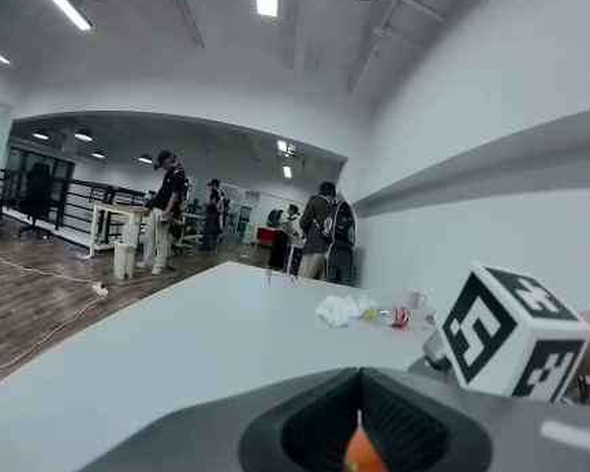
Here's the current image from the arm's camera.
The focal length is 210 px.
How far back is the spot at <239, 221> relative to the spot at <454, 242>, as seen by the camera? (Unit: m)
Answer:
About 3.77m
How far back is the spot at <235, 201> relative to the spot at <256, 326>, as seen by the camera? (Unit: m)
Answer:
About 4.19m
How far back is the spot at <211, 210> relative to the spot at <331, 157>, as seen by the camera? (Unit: m)
Answer:
About 1.60m
Find the distance between the spot at <316, 102> and the camera. (Unit: m)
Answer:
About 2.62m
What's the distance between the spot at <239, 221> and the spot at <316, 102>? (Unit: m)
Answer:
About 2.81m
Tell me how far it is between the spot at <331, 157> and the spot at <256, 326>. (Unit: m)
Answer:
About 2.79m
need distance the spot at <454, 242> to the spot at <211, 210>
(Unit: m)
Answer:
About 4.43m
